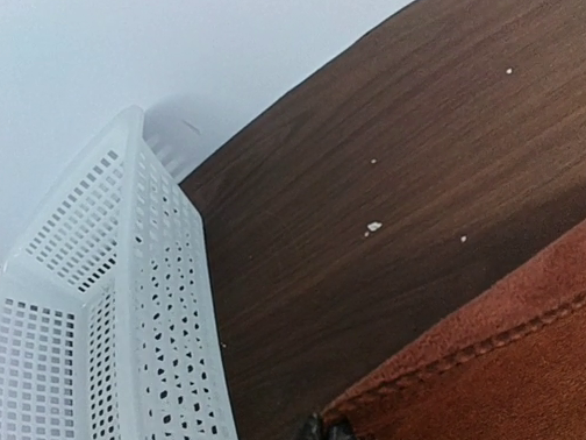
From where the camera stands, is the point at (173,421) or the point at (177,317) closer?
the point at (173,421)
If I'm looking through this camera, how far away is the point at (57,45)?
about 26.0 cm
Which of the point at (63,178) and the point at (434,269) is the camera farther from?
the point at (63,178)
